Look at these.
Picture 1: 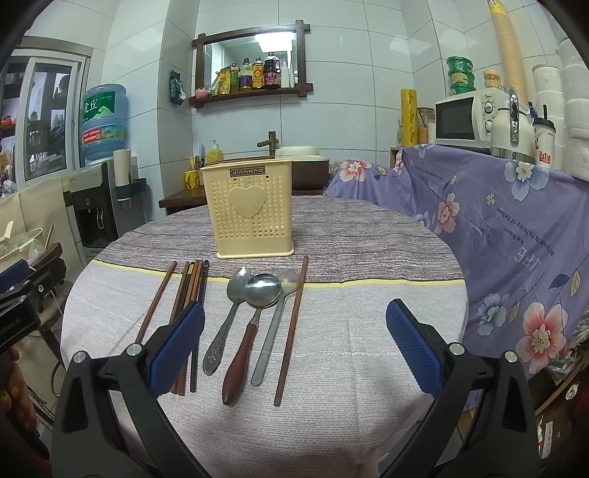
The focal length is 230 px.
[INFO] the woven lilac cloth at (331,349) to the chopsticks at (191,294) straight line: 193mm
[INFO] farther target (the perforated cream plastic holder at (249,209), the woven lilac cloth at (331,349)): the perforated cream plastic holder
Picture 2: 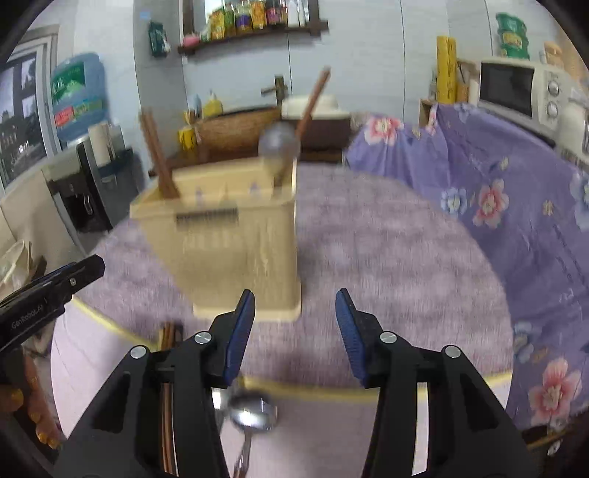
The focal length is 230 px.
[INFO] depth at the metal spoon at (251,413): 145mm
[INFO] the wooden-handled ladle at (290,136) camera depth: 185mm
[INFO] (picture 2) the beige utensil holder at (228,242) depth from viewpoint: 171mm
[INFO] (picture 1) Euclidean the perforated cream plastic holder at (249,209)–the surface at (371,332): 244mm
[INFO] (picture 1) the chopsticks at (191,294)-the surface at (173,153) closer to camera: the chopsticks at (191,294)
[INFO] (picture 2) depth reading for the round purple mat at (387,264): 295mm
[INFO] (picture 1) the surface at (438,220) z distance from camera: 753mm
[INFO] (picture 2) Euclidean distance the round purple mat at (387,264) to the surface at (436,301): 88mm
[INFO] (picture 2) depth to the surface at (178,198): 213mm
